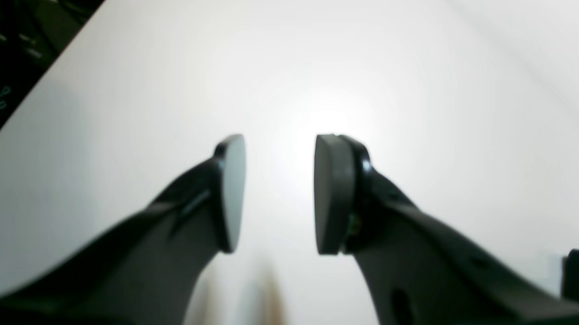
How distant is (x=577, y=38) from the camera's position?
0.284 m

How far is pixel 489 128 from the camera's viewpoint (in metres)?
0.248

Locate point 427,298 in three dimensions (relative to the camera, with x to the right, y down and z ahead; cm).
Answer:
(3.2, 3.1, 6.4)

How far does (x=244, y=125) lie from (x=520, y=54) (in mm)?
274

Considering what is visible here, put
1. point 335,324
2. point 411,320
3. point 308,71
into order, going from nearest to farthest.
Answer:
point 411,320, point 335,324, point 308,71

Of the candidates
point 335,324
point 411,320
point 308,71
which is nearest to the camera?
point 411,320

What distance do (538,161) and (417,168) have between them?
0.333 feet

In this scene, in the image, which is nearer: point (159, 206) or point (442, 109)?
point (159, 206)

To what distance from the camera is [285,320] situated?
19.4cm

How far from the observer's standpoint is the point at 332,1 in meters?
0.295

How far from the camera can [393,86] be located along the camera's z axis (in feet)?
0.865

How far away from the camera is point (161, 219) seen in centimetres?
7.0

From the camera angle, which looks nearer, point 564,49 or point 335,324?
point 335,324

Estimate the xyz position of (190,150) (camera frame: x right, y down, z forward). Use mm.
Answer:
(-85, -11, 240)

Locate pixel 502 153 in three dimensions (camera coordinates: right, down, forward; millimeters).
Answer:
(179, -8, 239)

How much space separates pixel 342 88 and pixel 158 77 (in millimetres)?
170

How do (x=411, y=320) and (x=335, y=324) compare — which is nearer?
(x=411, y=320)

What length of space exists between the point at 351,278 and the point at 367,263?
0.124 m

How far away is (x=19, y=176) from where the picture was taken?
0.221 metres

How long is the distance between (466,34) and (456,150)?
0.428ft

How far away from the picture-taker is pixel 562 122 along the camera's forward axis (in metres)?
0.250

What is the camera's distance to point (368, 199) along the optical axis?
0.291 ft

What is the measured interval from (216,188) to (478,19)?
334mm
